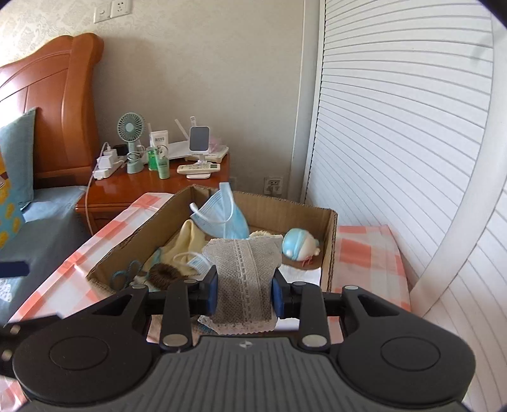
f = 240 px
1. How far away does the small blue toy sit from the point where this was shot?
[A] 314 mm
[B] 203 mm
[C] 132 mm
A
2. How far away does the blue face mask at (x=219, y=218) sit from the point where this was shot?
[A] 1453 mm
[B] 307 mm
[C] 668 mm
B
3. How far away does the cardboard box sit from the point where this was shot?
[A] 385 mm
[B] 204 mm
A
